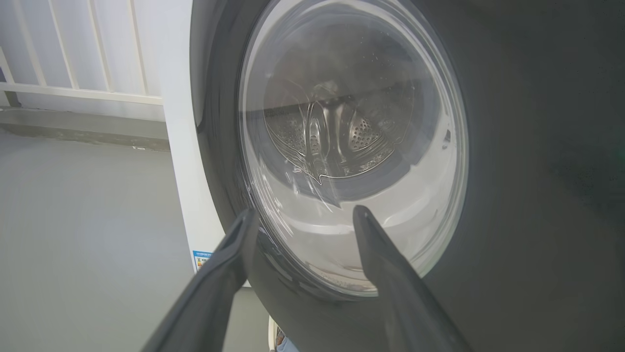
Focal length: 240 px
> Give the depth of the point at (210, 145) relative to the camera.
It's 38.4 centimetres away.
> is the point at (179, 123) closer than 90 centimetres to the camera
Yes.
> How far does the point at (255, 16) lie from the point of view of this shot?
I'd estimate 30.4 centimetres.
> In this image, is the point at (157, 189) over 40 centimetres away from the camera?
Yes.
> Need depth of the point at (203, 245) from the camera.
Approximately 51.2 centimetres.
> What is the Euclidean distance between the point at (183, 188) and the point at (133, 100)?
Estimated: 100.0 centimetres.
